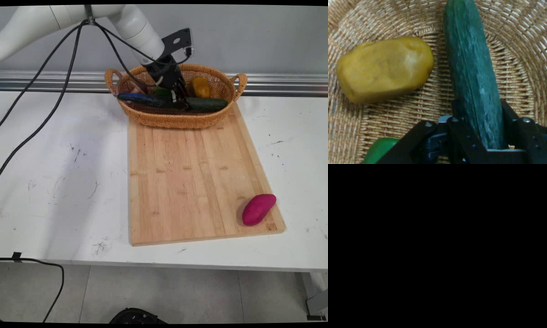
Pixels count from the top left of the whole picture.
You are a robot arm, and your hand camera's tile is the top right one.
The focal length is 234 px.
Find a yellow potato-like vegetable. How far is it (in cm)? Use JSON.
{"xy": [384, 69], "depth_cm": 20.7}
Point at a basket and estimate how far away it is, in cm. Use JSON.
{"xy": [534, 36], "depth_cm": 22.0}
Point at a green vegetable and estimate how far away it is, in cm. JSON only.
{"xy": [378, 150], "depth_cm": 18.4}
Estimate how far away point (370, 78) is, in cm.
20.6
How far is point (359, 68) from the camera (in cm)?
20.9
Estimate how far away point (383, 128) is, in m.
0.243
